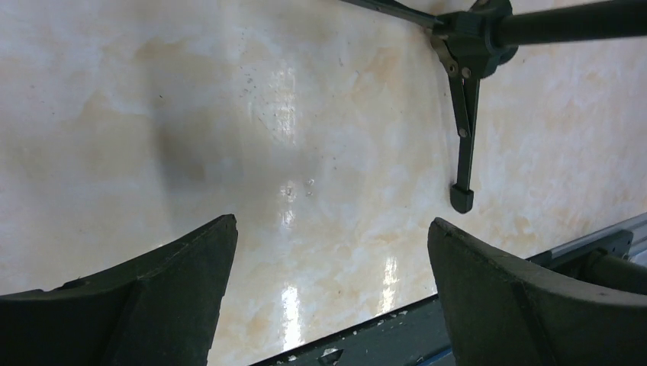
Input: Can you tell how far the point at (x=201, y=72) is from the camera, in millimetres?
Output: 145 mm
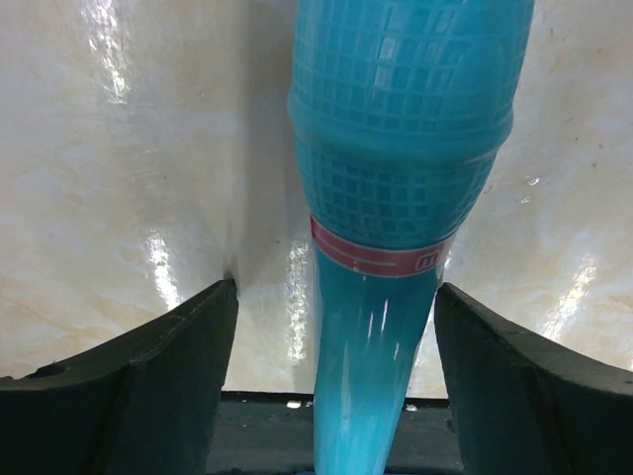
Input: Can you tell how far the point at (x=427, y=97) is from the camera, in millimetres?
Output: 71 mm
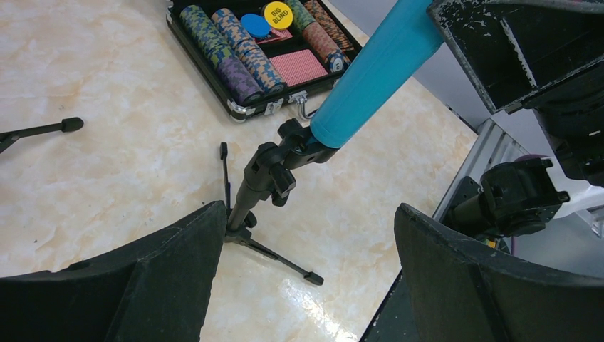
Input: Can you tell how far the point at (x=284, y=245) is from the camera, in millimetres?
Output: 377 mm
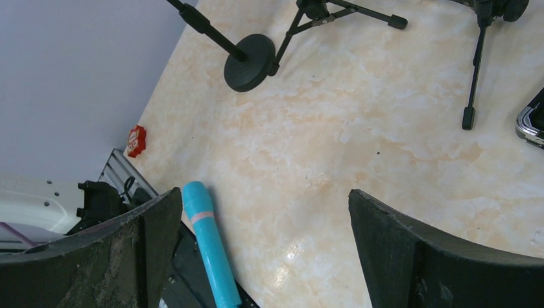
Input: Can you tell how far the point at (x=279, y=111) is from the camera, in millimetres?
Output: 435 mm
